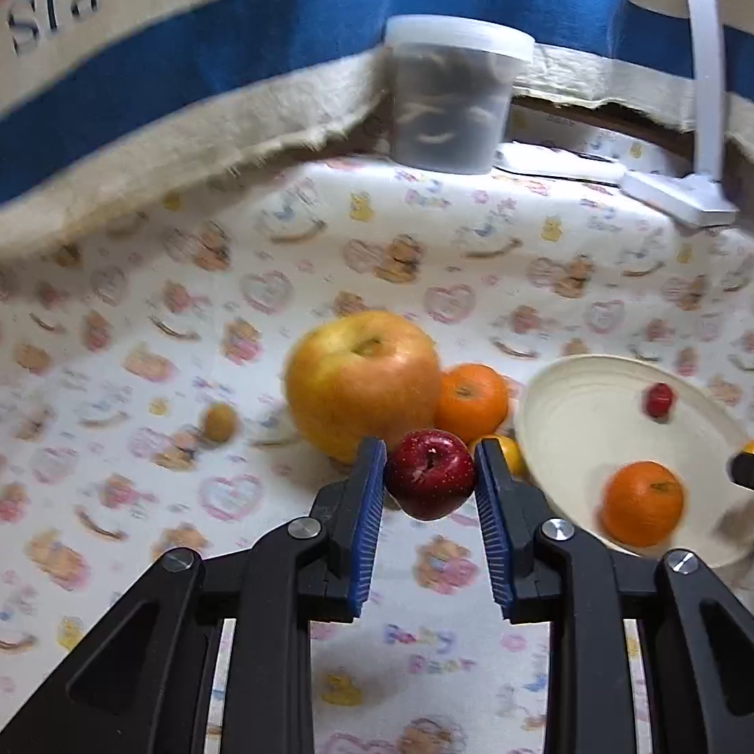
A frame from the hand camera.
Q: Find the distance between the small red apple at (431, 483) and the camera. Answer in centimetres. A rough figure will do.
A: around 11 centimetres
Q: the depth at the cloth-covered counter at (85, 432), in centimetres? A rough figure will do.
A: around 21 centimetres
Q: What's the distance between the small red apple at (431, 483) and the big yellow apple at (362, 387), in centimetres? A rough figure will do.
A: around 9 centimetres
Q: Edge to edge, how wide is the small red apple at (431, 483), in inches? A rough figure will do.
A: around 1 inch
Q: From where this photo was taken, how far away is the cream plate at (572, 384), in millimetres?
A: around 306 millimetres
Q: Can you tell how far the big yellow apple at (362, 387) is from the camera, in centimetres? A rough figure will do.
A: around 19 centimetres
